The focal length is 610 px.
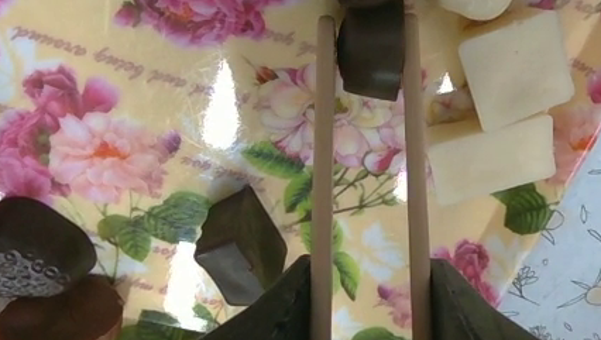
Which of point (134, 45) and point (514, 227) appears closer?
point (134, 45)

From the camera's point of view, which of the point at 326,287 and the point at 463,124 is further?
the point at 463,124

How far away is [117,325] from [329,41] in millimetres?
115

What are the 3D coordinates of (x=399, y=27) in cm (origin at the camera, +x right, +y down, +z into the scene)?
(2.4, -3.3, 14.2)

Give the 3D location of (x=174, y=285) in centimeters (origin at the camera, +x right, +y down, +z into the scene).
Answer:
(-4.1, 3.9, 20.9)

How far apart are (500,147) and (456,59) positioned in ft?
0.091

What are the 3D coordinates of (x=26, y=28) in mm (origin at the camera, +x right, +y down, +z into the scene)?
(-69, -36, 166)

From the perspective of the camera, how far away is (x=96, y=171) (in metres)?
0.186

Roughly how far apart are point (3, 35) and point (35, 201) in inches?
1.96

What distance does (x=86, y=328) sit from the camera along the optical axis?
0.194 m

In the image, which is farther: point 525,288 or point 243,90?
point 525,288

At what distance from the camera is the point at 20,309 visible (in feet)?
0.642

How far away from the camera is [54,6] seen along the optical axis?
0.163 m

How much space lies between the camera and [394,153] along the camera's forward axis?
0.605 feet

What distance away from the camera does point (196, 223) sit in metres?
0.196

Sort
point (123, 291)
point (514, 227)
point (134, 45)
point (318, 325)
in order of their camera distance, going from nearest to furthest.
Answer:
point (318, 325)
point (134, 45)
point (514, 227)
point (123, 291)

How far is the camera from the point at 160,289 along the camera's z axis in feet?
0.688

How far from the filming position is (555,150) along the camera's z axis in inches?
6.86

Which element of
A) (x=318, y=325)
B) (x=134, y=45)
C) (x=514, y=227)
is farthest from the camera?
(x=514, y=227)

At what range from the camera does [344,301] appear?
21.3cm

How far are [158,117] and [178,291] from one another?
6.4 centimetres

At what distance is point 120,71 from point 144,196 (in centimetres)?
4.0

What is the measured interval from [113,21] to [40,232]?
0.219 feet
